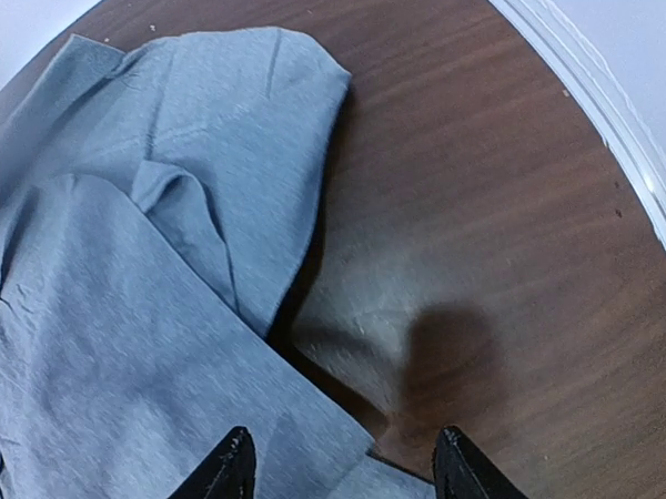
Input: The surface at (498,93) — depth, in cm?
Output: 17.0 centimeters from the camera.
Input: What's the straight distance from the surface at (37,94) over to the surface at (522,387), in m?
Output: Around 0.315 meters, point to point.
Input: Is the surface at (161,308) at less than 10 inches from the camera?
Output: yes
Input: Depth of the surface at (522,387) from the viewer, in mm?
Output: Around 137 millimeters.
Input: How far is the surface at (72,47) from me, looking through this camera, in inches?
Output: That's 6.9 inches.
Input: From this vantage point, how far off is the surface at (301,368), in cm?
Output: The camera is 15.9 centimeters from the surface at (301,368).
